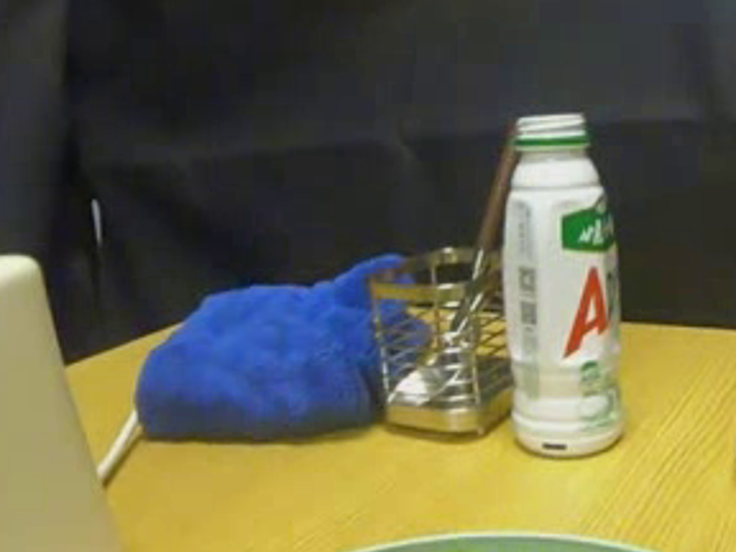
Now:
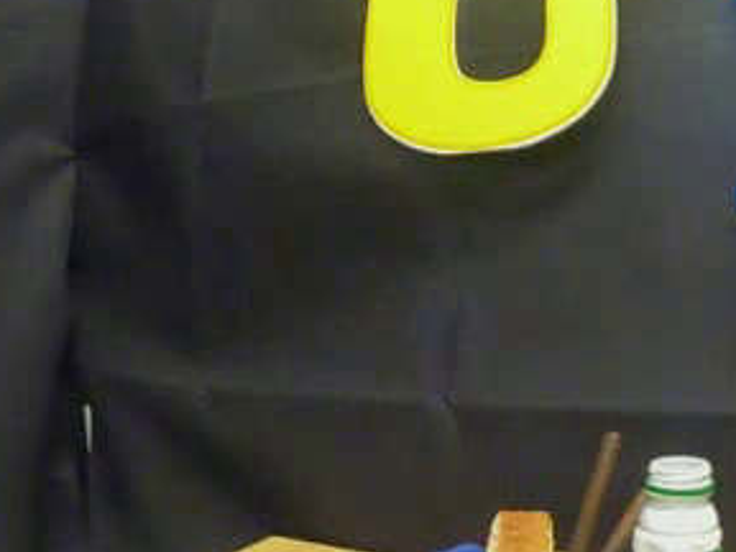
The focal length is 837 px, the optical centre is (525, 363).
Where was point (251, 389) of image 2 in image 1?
[231, 162]
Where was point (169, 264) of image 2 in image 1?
[153, 56]
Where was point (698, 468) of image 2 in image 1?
[568, 131]
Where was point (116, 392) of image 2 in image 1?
[113, 181]
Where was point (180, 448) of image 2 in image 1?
[169, 224]
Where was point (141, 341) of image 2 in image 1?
[134, 134]
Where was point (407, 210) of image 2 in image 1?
out of view
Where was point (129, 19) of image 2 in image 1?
out of view
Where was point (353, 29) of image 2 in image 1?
out of view
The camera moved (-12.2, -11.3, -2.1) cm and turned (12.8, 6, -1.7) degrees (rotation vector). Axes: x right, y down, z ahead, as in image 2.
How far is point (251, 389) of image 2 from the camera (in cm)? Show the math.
Match in image 1: (231, 162)
Lens distortion: too large to triangulate
Depth by eye ≈ 95.1 cm
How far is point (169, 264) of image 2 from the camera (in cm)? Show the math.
Match in image 1: (153, 56)
Lens distortion: too large to triangulate
Depth by eye ≈ 98.7 cm
